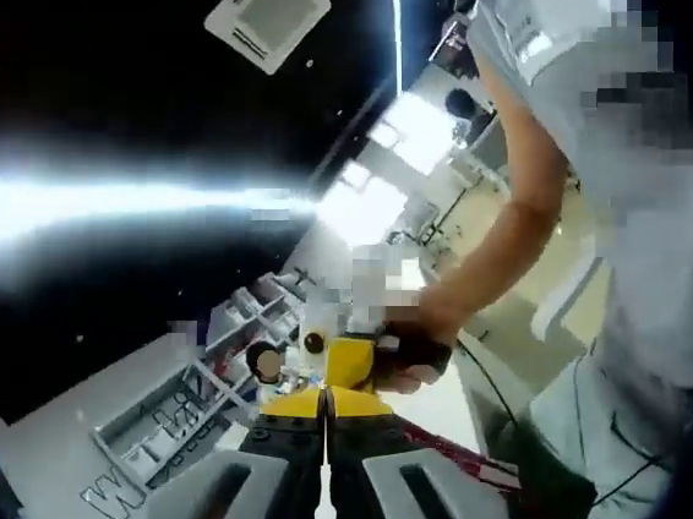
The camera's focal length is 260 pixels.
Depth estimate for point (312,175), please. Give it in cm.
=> About 443.4 cm.
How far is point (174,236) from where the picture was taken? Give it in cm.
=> 228.9 cm.
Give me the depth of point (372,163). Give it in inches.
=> 189.7 in.
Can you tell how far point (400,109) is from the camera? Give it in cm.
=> 441.9 cm from the camera.
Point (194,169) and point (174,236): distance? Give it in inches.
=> 31.6 in
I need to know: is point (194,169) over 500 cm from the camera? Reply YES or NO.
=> NO
